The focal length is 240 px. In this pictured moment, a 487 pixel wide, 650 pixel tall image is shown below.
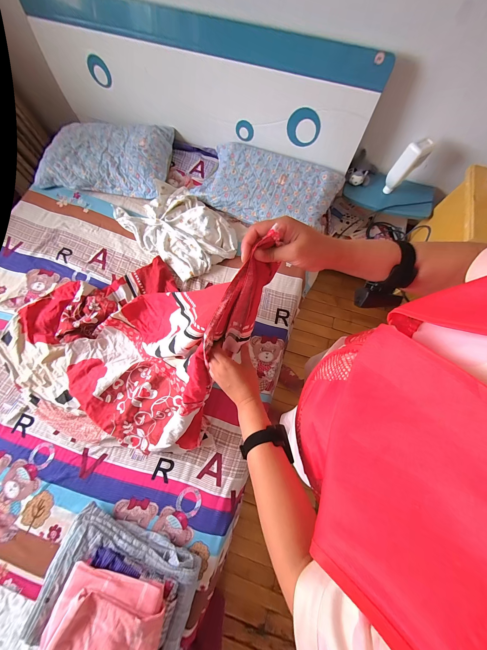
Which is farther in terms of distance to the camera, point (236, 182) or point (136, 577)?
point (236, 182)

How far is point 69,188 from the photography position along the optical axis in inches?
45.63

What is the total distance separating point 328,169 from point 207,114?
65.8 cm

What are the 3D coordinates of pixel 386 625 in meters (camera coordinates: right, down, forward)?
(0.080, 0.168, 0.131)

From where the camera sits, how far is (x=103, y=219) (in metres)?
1.16

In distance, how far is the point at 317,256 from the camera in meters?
0.32

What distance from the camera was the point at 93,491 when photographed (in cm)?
84.1

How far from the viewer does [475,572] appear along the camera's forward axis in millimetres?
126

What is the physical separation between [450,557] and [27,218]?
5.455 feet

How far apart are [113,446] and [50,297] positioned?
2.241 feet

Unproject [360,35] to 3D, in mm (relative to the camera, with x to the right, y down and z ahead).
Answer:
(493, -1222, 995)

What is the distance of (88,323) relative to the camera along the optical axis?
96.1 centimetres

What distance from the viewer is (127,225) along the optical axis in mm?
1132

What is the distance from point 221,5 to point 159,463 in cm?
194.4

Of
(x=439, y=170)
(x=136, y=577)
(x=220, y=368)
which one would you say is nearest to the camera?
(x=220, y=368)

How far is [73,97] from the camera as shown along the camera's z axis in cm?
120.5

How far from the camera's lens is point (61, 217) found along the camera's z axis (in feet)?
3.73

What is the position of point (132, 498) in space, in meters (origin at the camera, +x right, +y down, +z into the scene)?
(-0.395, 0.617, 0.839)

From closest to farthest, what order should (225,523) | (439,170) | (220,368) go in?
(220,368) → (225,523) → (439,170)

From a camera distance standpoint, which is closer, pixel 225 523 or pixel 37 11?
pixel 225 523

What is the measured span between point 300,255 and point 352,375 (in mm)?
163

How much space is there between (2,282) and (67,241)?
12.72 inches

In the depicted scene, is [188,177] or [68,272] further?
[188,177]
